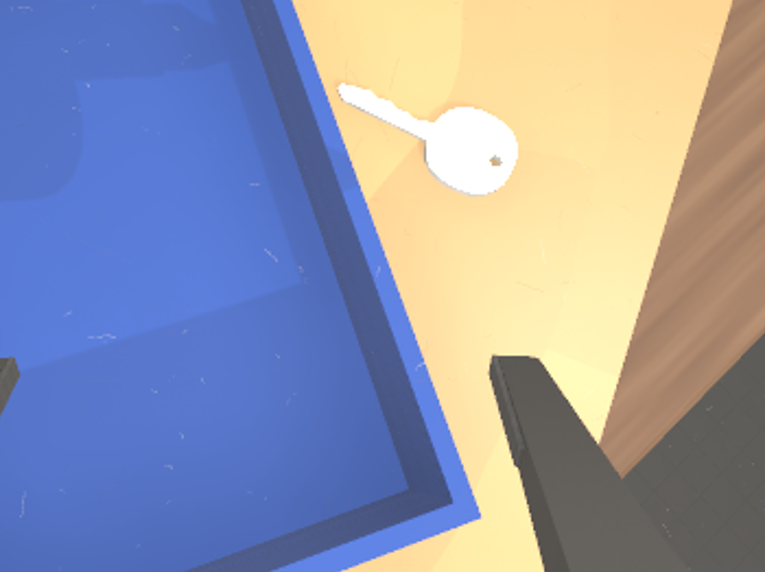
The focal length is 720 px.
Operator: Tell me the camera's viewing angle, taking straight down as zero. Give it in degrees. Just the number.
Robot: 15
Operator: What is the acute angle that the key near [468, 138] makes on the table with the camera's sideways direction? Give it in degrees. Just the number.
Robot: 26
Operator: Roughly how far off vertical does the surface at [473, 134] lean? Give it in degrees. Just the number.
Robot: 90
